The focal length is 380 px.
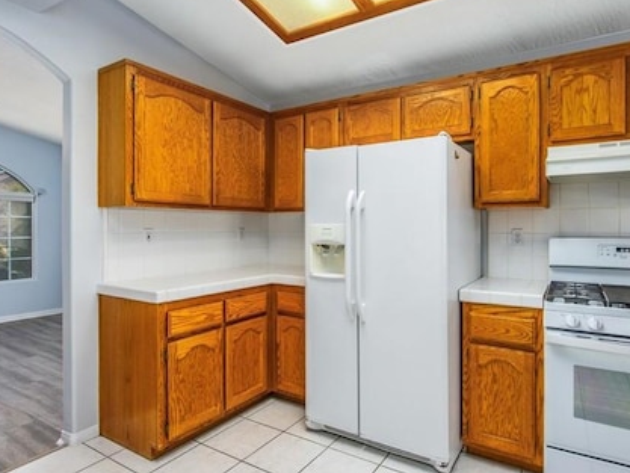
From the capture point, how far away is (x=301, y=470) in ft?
6.65

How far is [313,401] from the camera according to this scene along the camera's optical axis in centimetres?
239

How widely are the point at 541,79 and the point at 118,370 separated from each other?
2.95 m

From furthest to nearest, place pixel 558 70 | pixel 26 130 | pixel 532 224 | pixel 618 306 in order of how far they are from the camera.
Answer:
pixel 26 130 → pixel 532 224 → pixel 558 70 → pixel 618 306

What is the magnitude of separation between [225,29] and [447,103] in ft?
5.08

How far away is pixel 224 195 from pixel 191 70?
1.01 meters

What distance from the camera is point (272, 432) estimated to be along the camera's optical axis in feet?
8.00

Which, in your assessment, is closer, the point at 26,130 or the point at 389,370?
the point at 389,370

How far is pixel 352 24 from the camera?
2.40m

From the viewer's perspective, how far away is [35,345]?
15.4ft

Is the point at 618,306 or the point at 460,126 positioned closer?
the point at 618,306

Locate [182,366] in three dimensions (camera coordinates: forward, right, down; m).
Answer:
(2.30, -0.73, 0.74)

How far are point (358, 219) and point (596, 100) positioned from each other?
141 centimetres

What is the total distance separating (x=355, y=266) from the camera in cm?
216

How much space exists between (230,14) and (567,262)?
8.41ft

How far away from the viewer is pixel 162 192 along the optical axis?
2.51 metres

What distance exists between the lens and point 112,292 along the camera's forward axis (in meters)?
2.45

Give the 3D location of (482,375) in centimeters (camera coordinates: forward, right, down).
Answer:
(195, 91, 75)

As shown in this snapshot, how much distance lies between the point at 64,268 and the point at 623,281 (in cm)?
323

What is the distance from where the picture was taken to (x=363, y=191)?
214 cm

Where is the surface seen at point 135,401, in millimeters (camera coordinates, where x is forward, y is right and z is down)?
(2322, -989, 933)

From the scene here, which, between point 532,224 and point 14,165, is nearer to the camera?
point 532,224

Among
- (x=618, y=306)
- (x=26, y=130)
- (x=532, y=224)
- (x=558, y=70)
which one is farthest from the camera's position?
(x=26, y=130)
